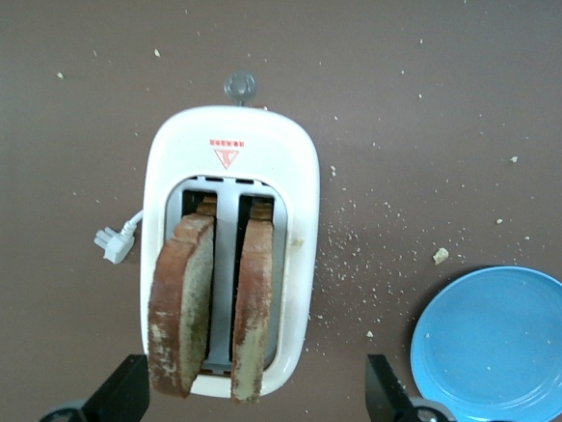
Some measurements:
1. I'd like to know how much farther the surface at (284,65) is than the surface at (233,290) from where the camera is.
The extra depth of the surface at (284,65) over the surface at (233,290) is 5.1 in.
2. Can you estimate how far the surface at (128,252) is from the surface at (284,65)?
Straight-line distance, the surface at (284,65) to the surface at (128,252): 11.0 in.
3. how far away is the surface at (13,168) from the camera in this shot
The surface at (13,168) sits 17.2 in from the camera.
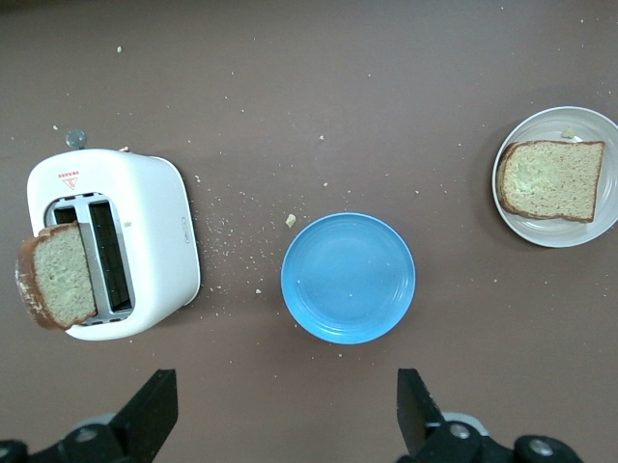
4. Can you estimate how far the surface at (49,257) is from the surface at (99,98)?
Straight-line distance, the surface at (99,98) to the surface at (49,257): 11.9 in.
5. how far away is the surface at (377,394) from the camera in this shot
The surface at (377,394) sits 23.4 in from the camera.
